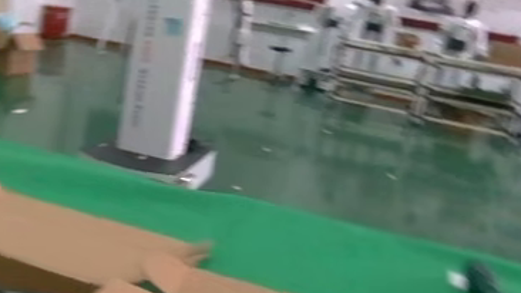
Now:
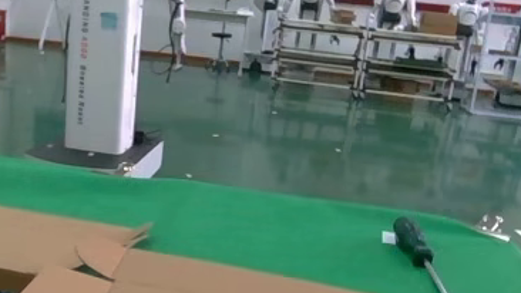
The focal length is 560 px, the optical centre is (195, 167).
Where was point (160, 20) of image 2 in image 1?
[221, 30]
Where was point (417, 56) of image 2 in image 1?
[483, 86]
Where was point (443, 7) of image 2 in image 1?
[514, 38]
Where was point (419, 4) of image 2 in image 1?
[488, 34]
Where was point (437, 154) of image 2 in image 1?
[494, 190]
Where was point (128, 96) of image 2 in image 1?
[185, 102]
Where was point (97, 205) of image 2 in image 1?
[155, 215]
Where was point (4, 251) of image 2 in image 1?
[65, 255]
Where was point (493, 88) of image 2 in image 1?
out of view
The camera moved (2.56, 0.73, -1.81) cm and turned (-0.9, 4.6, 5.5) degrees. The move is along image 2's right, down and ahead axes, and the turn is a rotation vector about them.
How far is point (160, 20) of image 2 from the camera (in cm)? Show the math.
Match in image 1: (221, 30)
Lens distortion: small
With the camera's turn undone = (221, 30) rotated by (0.9, -4.6, -5.5) degrees = (162, 21)
Disparity in x = 162 - 160 = 2 px, too small to triangulate
Depth by eye ≈ 600.4 cm
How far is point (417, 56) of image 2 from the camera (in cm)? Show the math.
Match in image 1: (483, 86)
Lens distortion: small
With the camera's turn undone = (483, 86) rotated by (0.9, -4.6, -5.5) degrees = (420, 56)
Disparity in x = 420 - 417 = 3 px, too small to triangulate
Depth by eye ≈ 606.5 cm
